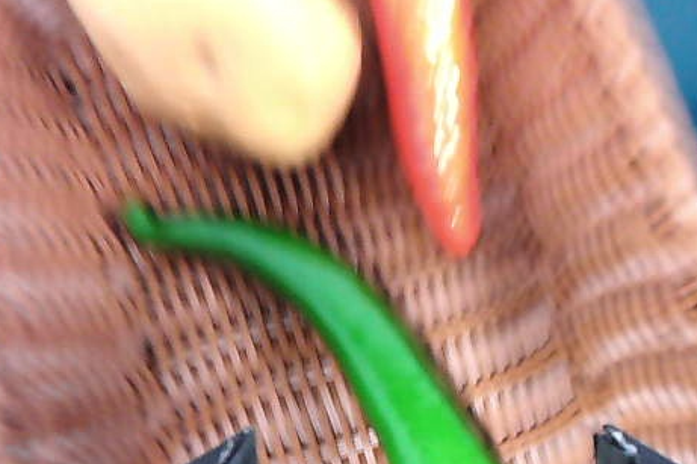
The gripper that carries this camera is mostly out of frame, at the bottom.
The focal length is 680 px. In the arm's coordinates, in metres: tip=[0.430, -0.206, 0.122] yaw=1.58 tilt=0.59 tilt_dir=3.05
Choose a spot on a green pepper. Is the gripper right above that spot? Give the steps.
Green pepper: at (389, 374)
Where the gripper would land: (413, 457)
Gap right in the picture ~ -0.008 m
Gap up in the picture ~ 0.024 m
Picture right, in the arm's axes = (cos(yaw), sin(yaw)) = (cos(1.58), sin(1.58)) = (-0.009, 1.000)
Picture up, in the arm's axes = (-sin(yaw), cos(yaw)) = (-1.000, -0.009)
Move = gap right * picture right + gap up * picture up = -0.008 * (-0.009, 1.000) + 0.024 * (-1.000, -0.009) = (-0.024, -0.008) m
Target = tip + move = (0.430, -0.206) + (-0.024, -0.008) = (0.406, -0.214) m
Length of the move = sqrt((-0.024)**2 + (-0.008)**2) = 0.025 m
Lined up (within 0.02 m)? 0.025 >= 0.02, so no
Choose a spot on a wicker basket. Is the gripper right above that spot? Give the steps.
Wicker basket: at (644, 313)
Where the gripper would land: (413, 457)
Gap right in the picture ~ 0.067 m
Gap up in the picture ~ 0.041 m
Picture right, in the arm's axes = (cos(yaw), sin(yaw)) = (cos(1.58), sin(1.58)) = (-0.009, 1.000)
Picture up, in the arm's axes = (-sin(yaw), cos(yaw)) = (-1.000, -0.009)
Move = gap right * picture right + gap up * picture up = 0.067 * (-0.009, 1.000) + 0.041 * (-1.000, -0.009) = (-0.042, 0.067) m
Target = tip + move = (0.430, -0.206) + (-0.042, 0.067) = (0.388, -0.139) m
Length of the move = sqrt((-0.042)**2 + 0.067**2) = 0.079 m
Lined up (within 0.02 m)? 0.079 >= 0.02, so no
